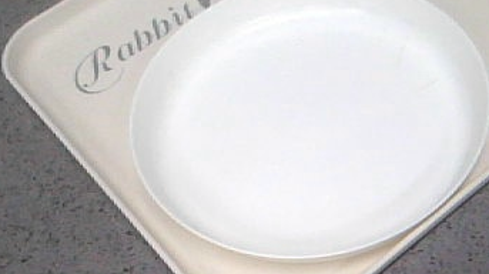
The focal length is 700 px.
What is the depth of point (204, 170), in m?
0.363
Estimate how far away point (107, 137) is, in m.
0.385
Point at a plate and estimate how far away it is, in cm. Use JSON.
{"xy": [308, 120], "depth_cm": 37.2}
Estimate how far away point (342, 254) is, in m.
0.315
